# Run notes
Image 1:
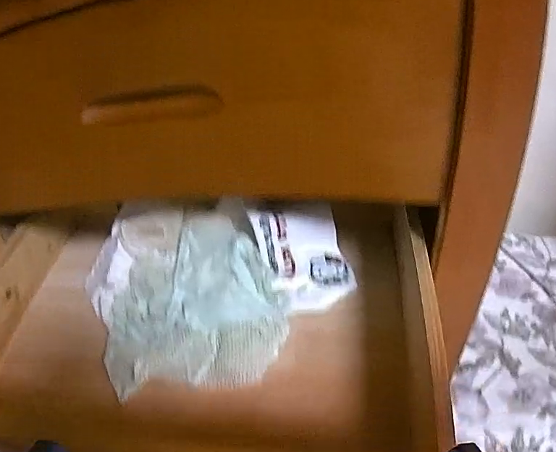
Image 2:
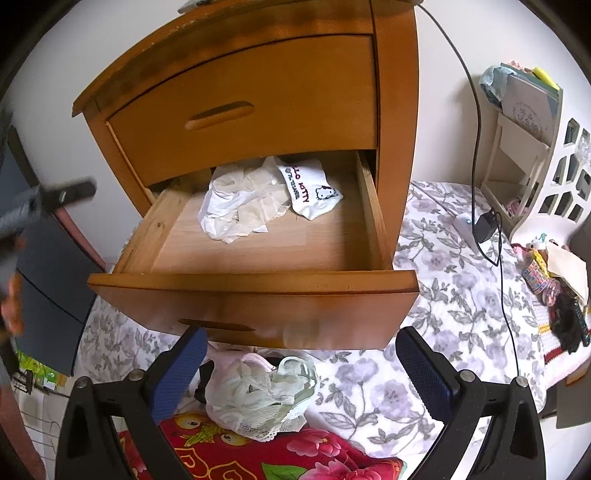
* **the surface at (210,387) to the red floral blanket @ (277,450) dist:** 111 mm.
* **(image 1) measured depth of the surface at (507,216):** 279 mm.
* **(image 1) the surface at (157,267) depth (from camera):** 357 mm.
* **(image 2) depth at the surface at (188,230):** 371 mm.
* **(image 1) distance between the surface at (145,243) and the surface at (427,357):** 243 mm.
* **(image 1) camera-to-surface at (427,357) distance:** 244 mm.
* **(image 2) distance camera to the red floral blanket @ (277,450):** 185 mm.
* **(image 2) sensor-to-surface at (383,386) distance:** 319 mm.
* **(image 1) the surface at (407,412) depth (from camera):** 273 mm.
